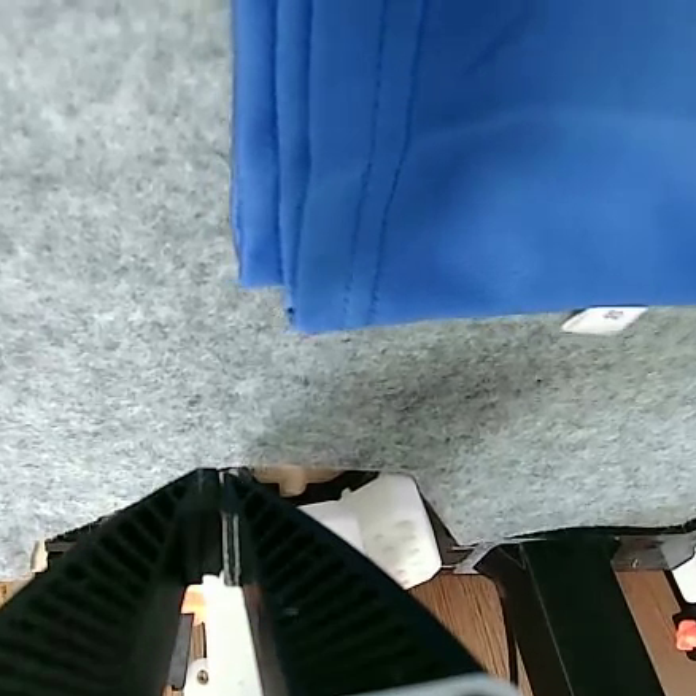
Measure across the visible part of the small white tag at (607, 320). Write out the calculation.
True size ≈ 1.7 cm
Edges: (566, 320), (633, 320)
Apparent size = 633 − 566 = 67 px
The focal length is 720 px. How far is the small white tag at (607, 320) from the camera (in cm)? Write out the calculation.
Distance from the camera = focal length × true size ÷ apparent size = 720 × 1.7 ÷ 67 = 18.3 cm
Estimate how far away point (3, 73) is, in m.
0.11
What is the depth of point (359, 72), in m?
0.11
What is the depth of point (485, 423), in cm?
20.6
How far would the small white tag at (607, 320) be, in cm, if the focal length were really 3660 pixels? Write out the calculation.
Distance from the camera = focal length × true size ÷ apparent size = 3660 × 1.7 ÷ 67 = 92.9 cm
